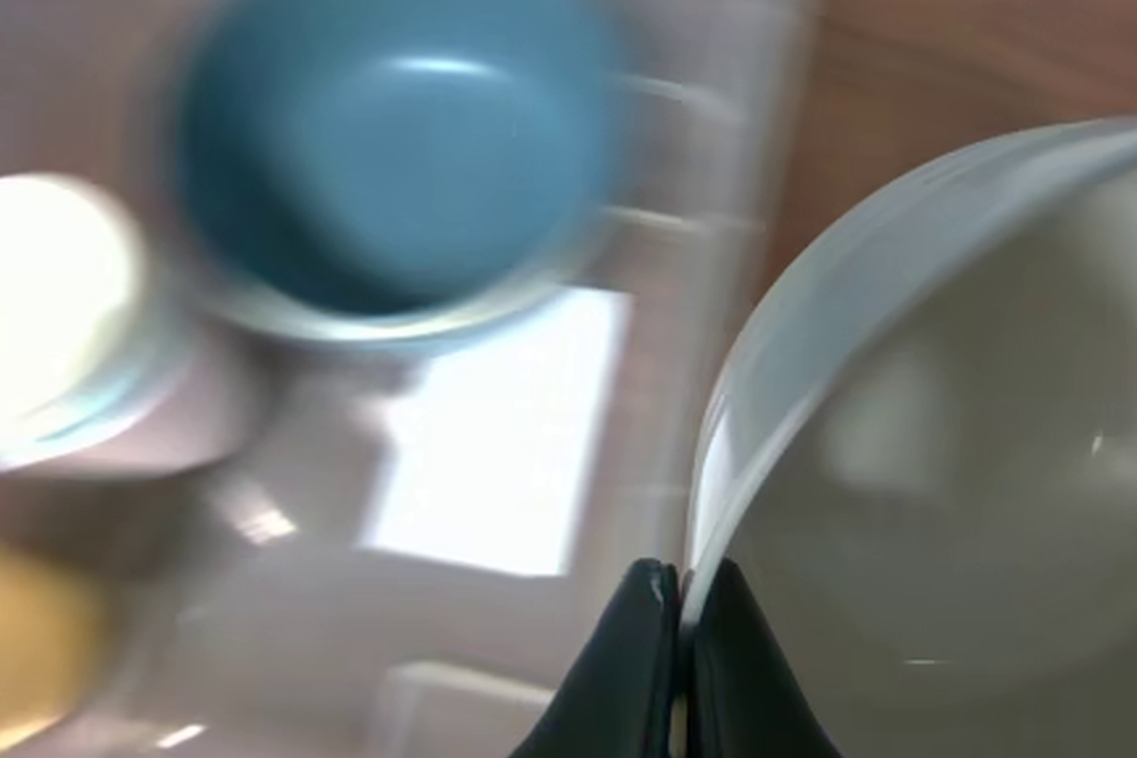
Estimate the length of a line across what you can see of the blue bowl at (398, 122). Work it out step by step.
True span ≈ 15.8 cm
Opposite edges: (175, 141), (619, 119)
Span in the image = √((619 - 175)² + (141 - 119)²) = 445 px
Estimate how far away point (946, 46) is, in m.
0.447
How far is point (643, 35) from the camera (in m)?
0.439
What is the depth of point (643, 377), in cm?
36.8
